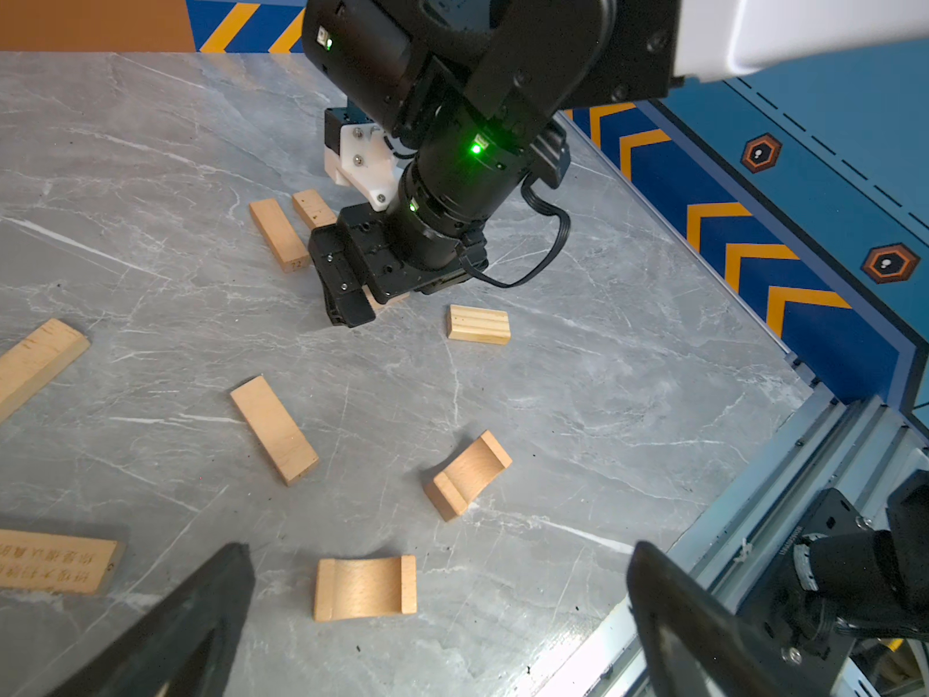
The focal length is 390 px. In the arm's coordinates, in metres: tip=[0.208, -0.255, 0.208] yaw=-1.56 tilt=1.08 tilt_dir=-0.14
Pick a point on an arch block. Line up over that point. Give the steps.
Arch block: pixel (364, 588)
Spot straight below the gripper: (352, 603)
Gap right in the image ≈ 0.006 m
Gap up in the image ≈ 0.007 m
Image right, in the arm's axes = (cos(yaw), sin(yaw)) = (cos(-1.56), sin(-1.56)) = (0.011, -1.000)
Image up, in the arm's axes = (-sin(yaw), cos(yaw)) = (1.000, 0.011)
Move = gap right × image right + gap up × image up = 0.006 × (0.011, -1.000) + 0.007 × (1.000, 0.011) = (0.007, -0.006) m
Goal = tip + move = (0.208, -0.255) + (0.007, -0.006) = (0.215, -0.261) m
Distance to move = √(0.007² + (-0.006)²) = 0.009 m
Already lined up (within 0.02 m)? 0.009 < 0.02, so yes
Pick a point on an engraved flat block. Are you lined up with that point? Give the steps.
Engraved flat block: pixel (26, 558)
Spot straight below the gripper: (352, 603)
Gap right in the image ≈ -0.176 m
Gap up in the image ≈ 0.018 m
Image right, in the arm's axes = (cos(yaw), sin(yaw)) = (cos(-1.56), sin(-1.56)) = (0.011, -1.000)
Image up, in the arm's axes = (-sin(yaw), cos(yaw)) = (1.000, 0.011)
Move = gap right × image right + gap up × image up = -0.176 × (0.011, -1.000) + 0.018 × (1.000, 0.011) = (0.016, 0.176) m
Goal = tip + move = (0.208, -0.255) + (0.016, 0.176) = (0.224, -0.079) m
Distance to move = √(0.016² + 0.176²) = 0.177 m
Lined up (within 0.02 m)? 0.177 ≥ 0.02, so no
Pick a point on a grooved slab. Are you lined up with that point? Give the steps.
Grooved slab: pixel (479, 324)
Spot straight below the gripper: (352, 603)
Gap right in the image ≈ 0.092 m
Gap up in the image ≈ 0.211 m
Image right, in the arm's axes = (cos(yaw), sin(yaw)) = (cos(-1.56), sin(-1.56)) = (0.011, -1.000)
Image up, in the arm's axes = (-sin(yaw), cos(yaw)) = (1.000, 0.011)
Move = gap right × image right + gap up × image up = 0.092 × (0.011, -1.000) + 0.211 × (1.000, 0.011) = (0.212, -0.090) m
Goal = tip + move = (0.208, -0.255) + (0.212, -0.090) = (0.420, -0.345) m
Distance to move = √(0.212² + (-0.090)²) = 0.230 m
Lined up (within 0.02 m)? 0.230 ≥ 0.02, so no
